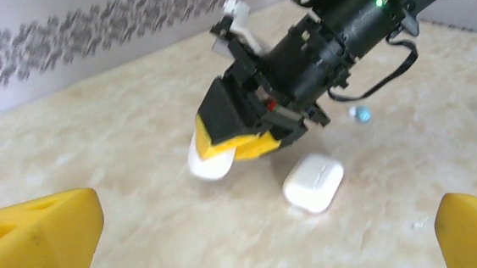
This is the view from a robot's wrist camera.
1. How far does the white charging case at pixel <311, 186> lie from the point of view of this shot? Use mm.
290
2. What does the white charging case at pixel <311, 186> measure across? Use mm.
43
